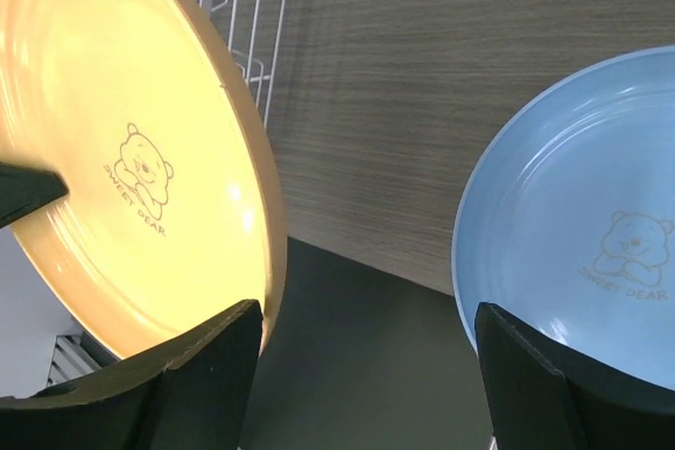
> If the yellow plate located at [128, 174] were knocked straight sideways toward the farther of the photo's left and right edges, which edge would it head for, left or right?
right
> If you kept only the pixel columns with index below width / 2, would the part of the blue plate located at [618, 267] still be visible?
no
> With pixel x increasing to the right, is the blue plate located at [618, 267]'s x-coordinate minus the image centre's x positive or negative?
positive
